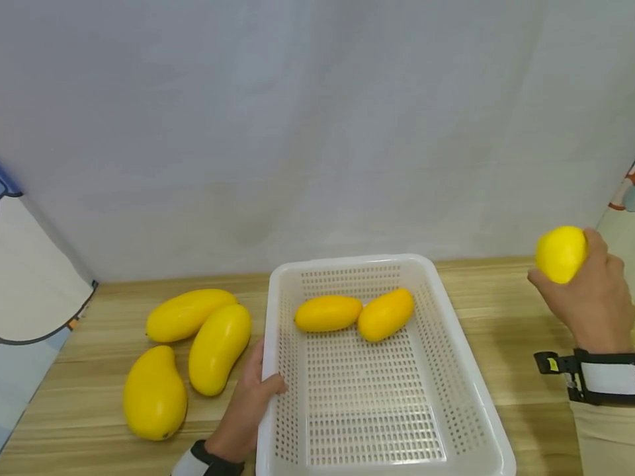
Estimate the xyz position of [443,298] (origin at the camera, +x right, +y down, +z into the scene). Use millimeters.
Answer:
(186, 98, 497)

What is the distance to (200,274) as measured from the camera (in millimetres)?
678

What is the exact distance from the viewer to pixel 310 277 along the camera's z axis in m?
0.584

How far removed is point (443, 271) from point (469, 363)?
0.279 m

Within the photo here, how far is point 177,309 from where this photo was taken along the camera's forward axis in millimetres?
572

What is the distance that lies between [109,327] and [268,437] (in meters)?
0.433

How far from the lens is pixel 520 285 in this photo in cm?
62.4

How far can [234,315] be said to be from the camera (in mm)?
560

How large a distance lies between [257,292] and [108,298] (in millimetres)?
300

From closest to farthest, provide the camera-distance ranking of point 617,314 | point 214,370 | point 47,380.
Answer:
point 617,314 < point 214,370 < point 47,380

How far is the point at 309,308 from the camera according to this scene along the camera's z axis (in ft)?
1.865

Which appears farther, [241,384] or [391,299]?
[391,299]

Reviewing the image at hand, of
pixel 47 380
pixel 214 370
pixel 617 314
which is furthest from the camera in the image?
pixel 47 380

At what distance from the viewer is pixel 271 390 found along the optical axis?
0.399 m

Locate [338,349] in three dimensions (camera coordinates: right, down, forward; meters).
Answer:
(0.034, 0.204, 0.554)

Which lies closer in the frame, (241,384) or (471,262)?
(241,384)

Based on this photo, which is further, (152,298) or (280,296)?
(152,298)

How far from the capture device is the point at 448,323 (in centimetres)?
47.0

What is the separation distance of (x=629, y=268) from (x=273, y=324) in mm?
672

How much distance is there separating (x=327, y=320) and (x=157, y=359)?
0.274 m

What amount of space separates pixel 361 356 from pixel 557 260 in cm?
32.0

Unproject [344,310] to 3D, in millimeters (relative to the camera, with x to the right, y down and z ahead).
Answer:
(46, 136, 568)

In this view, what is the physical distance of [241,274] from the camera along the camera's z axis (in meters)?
0.675
